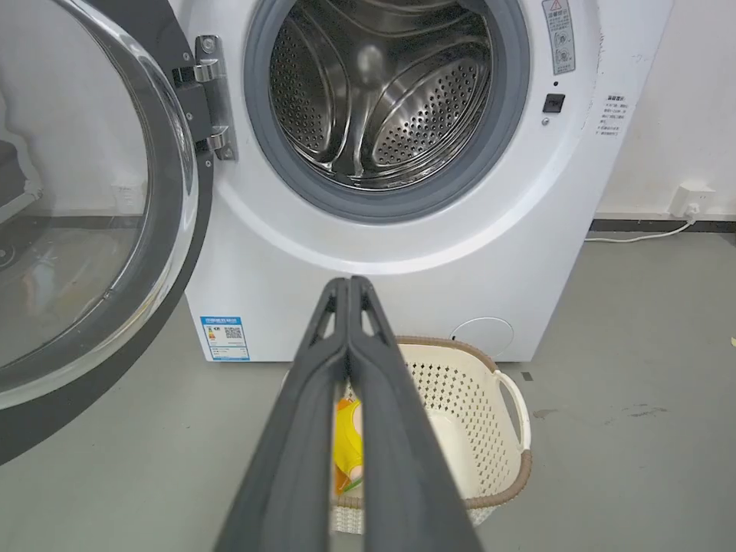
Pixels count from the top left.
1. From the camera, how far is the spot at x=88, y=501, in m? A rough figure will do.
About 0.51 m.
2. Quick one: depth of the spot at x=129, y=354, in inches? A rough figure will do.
Around 15 in.
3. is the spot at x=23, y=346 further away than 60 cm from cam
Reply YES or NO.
NO
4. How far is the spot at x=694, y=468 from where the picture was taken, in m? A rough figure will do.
That's 0.59 m.
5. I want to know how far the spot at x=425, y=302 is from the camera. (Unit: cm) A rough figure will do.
It's roughly 61 cm from the lens.
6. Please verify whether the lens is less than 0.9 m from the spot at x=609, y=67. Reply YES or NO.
YES
